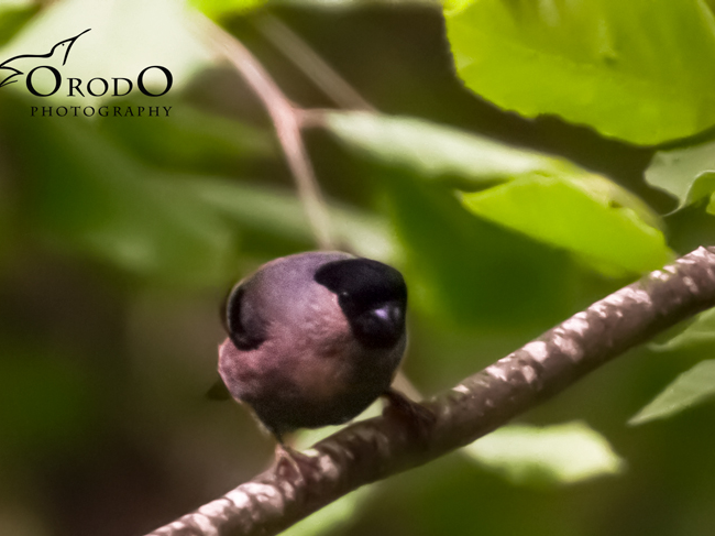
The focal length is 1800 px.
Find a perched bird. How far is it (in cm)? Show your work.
Location: (312, 339)
Opposite edges: (232, 394), (403, 279)
Size in pixels = sqrt((403 - 232)**2 + (394 - 279)**2) = 206 px
Physical size ~ 6.8 cm
Depth = focal length * physical size / size in pixels = 1800 * 6.8 / 206 = 59.4 cm
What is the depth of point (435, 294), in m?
0.63
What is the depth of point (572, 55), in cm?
42.6
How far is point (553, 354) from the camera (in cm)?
42.6
